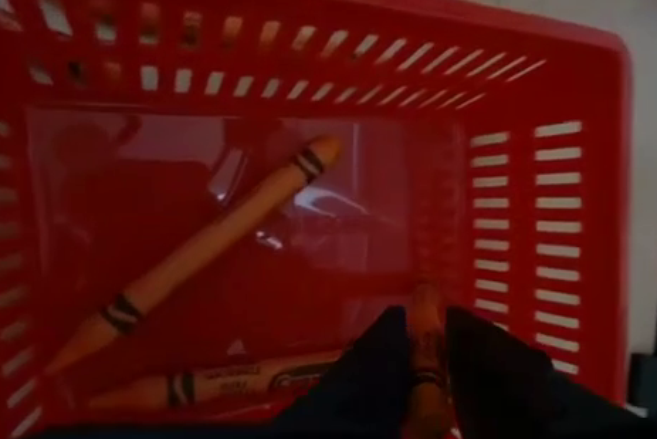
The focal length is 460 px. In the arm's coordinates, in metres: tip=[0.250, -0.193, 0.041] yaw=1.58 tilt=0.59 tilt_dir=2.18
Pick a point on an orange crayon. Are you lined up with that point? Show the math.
Orange crayon: pixel (426, 334)
Going straight down, the gripper lands at: (352, 300)
Error right in the picture ≈ -0.008 m, ignoring height (the point only appears right of the landing spot because of the viewpoint)
Error up in the picture ≈ 0.001 m
Picture right, in the arm's axes = (cos(yaw), sin(yaw)) = (cos(1.58), sin(1.58)) = (-0.009, 1.000)
Picture up, in the arm's axes = (-sin(yaw), cos(yaw)) = (-1.000, -0.009)
Move = error right × picture right + error up × picture up = -0.008 × (-0.009, 1.000) + 0.001 × (-1.000, -0.009) = (-0.001, -0.008) m
Target = tip + move = (0.250, -0.193) + (-0.001, -0.008) = (0.249, -0.201) m
Length of the move = √((-0.001)² + (-0.008)²) = 0.008 m
Lined up (within 0.02 m)? 0.008 < 0.02, so yes
